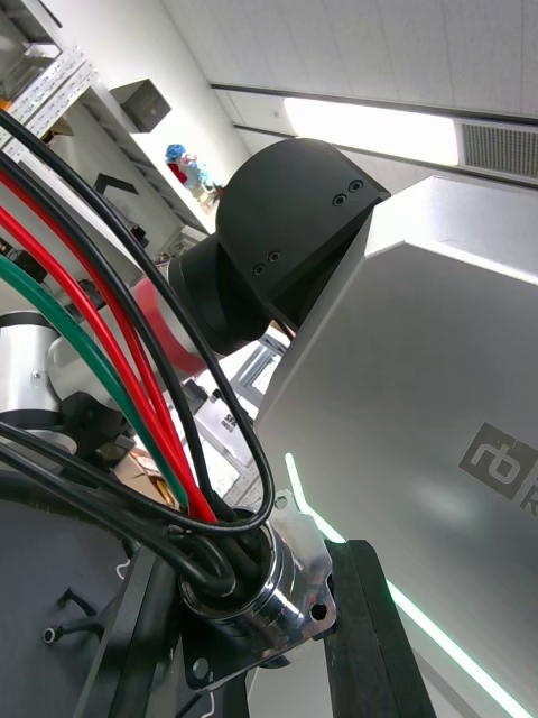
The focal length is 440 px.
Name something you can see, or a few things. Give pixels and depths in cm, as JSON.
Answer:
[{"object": "socket", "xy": [267, 592], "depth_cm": 8.5}]

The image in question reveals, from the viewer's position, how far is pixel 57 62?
7.057 feet

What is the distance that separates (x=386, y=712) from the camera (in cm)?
6.5

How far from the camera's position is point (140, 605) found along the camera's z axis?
0.080 metres

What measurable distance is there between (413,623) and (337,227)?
19.2 cm

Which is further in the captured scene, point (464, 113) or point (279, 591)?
point (464, 113)

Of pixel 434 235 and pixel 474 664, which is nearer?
pixel 474 664

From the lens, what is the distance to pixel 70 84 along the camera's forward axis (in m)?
2.223

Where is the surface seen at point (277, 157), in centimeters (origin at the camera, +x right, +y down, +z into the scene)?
(0.8, -12.5, 27.4)

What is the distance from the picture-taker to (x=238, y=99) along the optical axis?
3.007 m

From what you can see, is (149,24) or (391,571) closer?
(391,571)

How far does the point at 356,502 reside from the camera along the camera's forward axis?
0.513 feet

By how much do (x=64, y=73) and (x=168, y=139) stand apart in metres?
0.851

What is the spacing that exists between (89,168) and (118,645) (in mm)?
3204

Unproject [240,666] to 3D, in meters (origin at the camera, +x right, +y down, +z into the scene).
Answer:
(-0.005, 0.062, 0.087)

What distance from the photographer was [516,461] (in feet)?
0.411

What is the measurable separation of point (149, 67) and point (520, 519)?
3.269 meters

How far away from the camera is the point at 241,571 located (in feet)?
0.284
